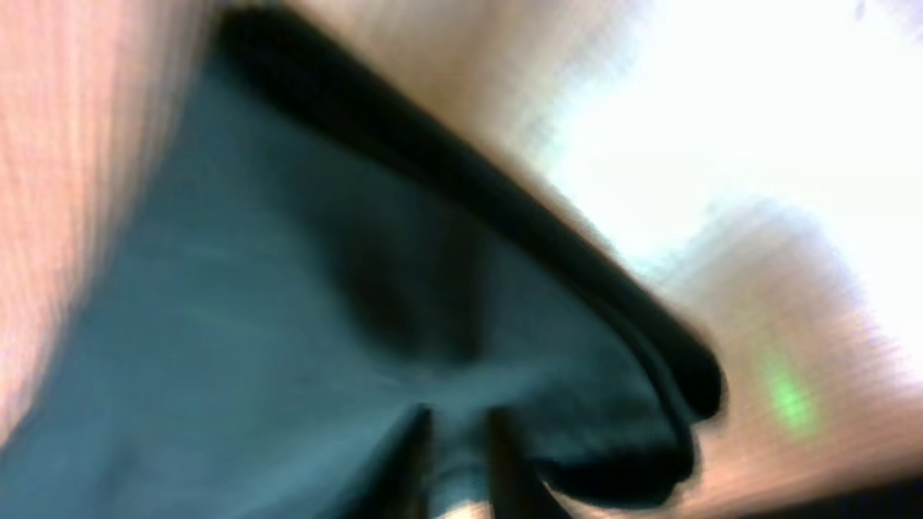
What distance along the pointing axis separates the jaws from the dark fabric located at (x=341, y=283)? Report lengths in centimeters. The dark fabric located at (x=341, y=283) is 2.6 centimeters ahead.
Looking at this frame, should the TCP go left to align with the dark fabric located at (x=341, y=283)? yes
